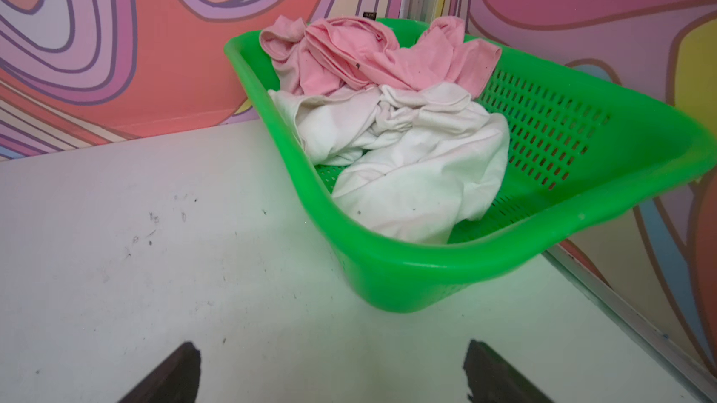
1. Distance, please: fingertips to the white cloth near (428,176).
Approx. 15.7 cm
